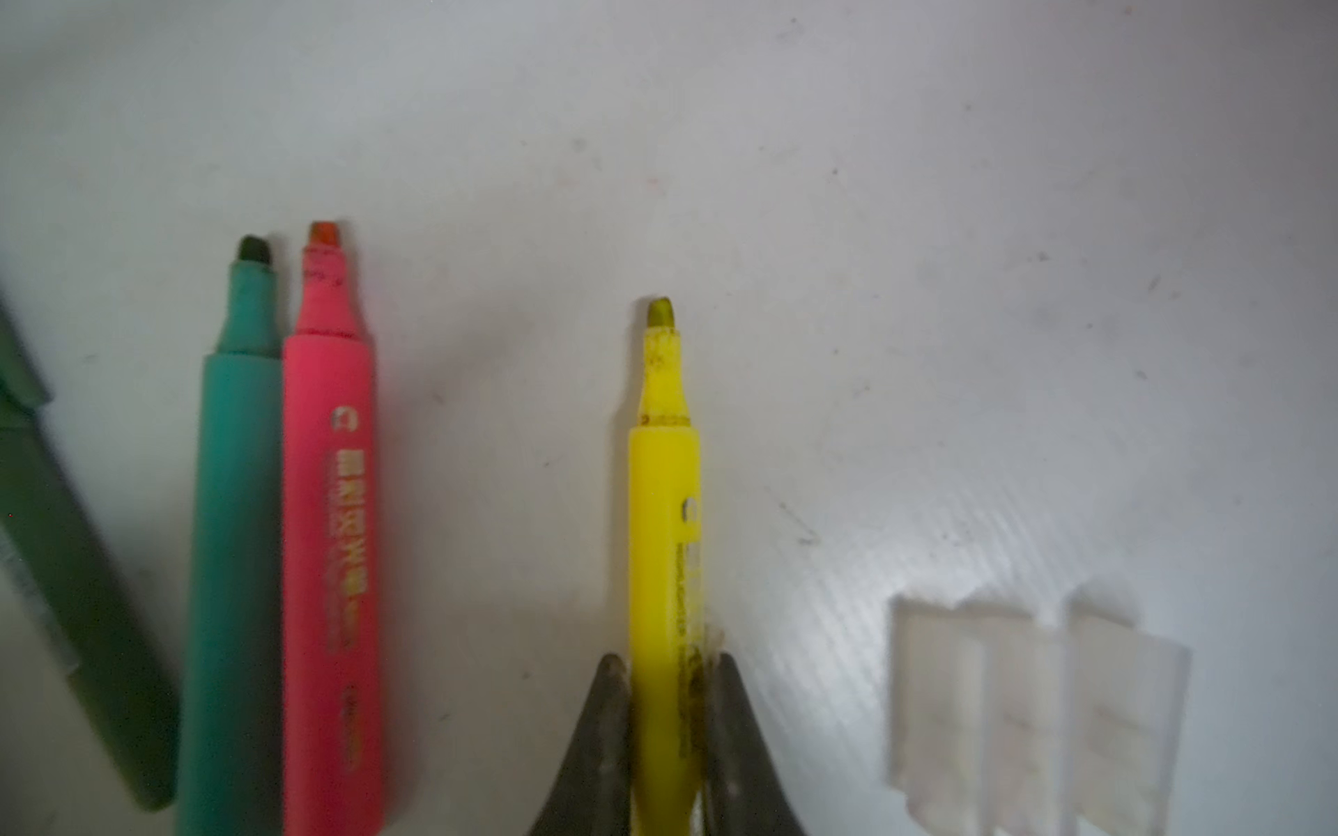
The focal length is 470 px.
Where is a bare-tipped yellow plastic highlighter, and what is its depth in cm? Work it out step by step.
Position in the image: (662, 445)
Edges: (629, 567), (700, 566)
Size in pixels = √((700 - 629)² + (567 - 566)²) = 71 px
Physical size ≈ 1.3 cm
Depth = focal length · physical size / size in pixels = 470 · 1.3 / 71 = 8.6 cm
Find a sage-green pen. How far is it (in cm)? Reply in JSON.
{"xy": [230, 773], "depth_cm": 8.8}
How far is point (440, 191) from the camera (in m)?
0.106
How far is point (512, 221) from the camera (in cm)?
10.5
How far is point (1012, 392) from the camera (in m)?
0.101
